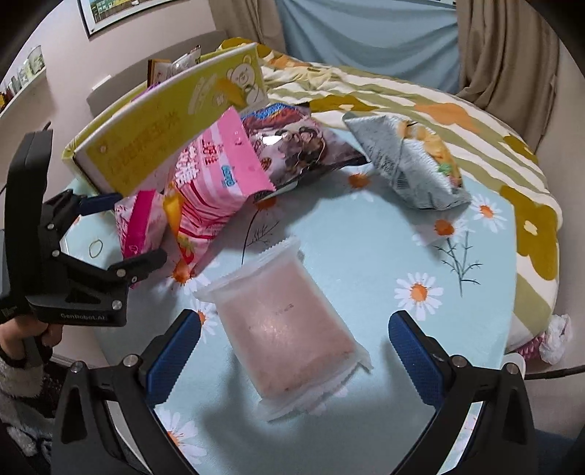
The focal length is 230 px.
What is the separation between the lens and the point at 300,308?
12.4cm

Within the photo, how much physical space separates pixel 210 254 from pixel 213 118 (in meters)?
0.192

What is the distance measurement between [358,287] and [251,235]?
10.1 cm

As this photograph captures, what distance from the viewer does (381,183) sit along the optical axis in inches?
8.18

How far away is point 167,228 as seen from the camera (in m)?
0.214

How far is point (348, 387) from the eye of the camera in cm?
12.1

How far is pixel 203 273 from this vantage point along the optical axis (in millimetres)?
181

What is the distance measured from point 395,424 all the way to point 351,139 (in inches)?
11.67

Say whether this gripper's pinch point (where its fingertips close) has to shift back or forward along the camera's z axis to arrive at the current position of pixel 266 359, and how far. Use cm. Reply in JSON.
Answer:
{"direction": "back", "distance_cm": 1.9}

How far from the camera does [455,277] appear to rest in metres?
0.146

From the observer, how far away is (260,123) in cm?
17.0

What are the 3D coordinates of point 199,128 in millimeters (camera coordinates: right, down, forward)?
(-121, -156, 241)

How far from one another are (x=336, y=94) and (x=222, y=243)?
0.850 meters

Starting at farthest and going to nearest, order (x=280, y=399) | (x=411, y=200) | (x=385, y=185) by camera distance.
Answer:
(x=385, y=185), (x=411, y=200), (x=280, y=399)

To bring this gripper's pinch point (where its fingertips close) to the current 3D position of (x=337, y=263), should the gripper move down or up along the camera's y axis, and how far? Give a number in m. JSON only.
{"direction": "up", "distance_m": 0.026}

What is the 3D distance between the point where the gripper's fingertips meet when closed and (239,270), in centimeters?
4.5

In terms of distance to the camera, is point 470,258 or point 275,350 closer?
point 275,350

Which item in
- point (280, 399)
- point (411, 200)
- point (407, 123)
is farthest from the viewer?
point (411, 200)

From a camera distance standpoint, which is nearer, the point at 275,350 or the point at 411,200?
the point at 275,350

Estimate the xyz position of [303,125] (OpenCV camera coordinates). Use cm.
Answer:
(0.9, -10.4, 16.9)

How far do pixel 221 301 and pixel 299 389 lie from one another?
2.73 inches

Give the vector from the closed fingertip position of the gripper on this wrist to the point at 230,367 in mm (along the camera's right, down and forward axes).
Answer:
(-45, 46, 9)

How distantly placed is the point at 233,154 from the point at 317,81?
94.1cm

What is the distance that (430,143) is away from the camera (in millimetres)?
137

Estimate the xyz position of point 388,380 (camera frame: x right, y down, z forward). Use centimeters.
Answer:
(6.2, 8.6, 11.8)

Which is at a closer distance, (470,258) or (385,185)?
(470,258)

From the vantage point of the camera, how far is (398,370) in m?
0.120
